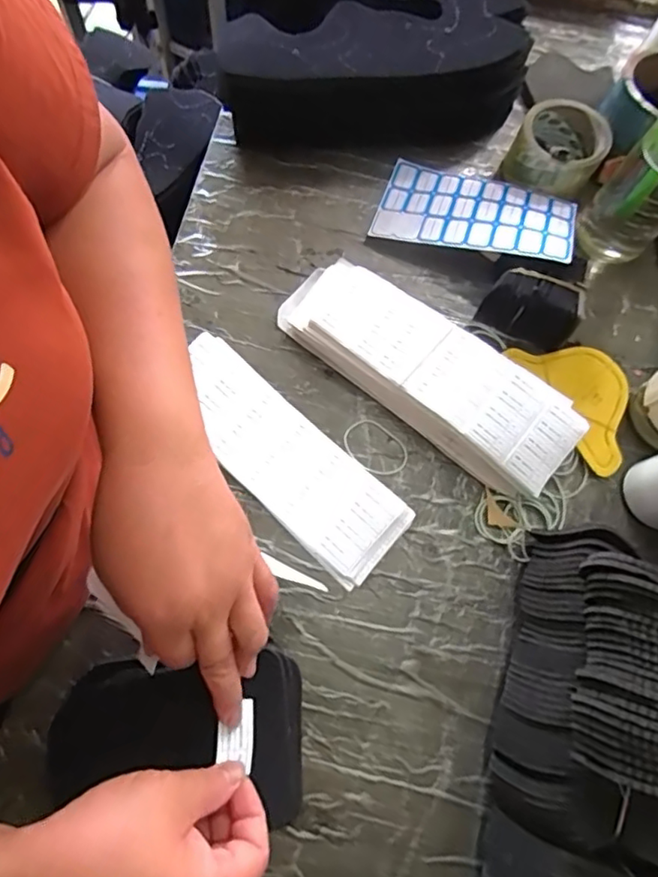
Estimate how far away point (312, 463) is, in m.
0.530
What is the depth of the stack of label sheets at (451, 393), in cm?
54.9
